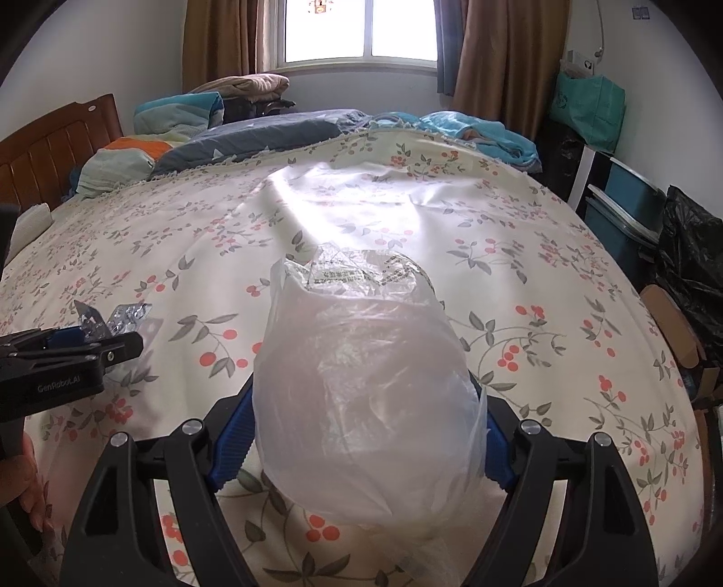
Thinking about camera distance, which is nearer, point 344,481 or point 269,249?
point 344,481

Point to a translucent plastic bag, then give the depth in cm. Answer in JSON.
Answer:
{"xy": [366, 384], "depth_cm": 8.2}

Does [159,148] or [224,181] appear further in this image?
[159,148]

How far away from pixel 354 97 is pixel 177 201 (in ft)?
4.986

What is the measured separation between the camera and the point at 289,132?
0.565 metres

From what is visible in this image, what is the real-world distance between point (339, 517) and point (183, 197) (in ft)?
1.821

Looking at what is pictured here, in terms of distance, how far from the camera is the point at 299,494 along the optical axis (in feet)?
0.247

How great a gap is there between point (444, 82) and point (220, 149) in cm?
136.2

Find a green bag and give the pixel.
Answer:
(588,109)

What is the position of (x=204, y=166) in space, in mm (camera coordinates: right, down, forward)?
(-409, -357, 599)

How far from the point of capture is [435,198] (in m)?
0.361

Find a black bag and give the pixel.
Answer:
(692, 253)

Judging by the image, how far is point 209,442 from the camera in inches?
2.70

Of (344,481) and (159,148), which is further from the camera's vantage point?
(159,148)

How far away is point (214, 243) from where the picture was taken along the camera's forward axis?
0.897 feet

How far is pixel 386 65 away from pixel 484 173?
1473mm

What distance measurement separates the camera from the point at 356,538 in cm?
8.7

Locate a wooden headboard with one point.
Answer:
(54, 145)

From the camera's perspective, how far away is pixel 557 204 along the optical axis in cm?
39.5

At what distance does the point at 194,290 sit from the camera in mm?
215

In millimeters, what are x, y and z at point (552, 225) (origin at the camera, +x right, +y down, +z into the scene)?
(293, -113, 334)
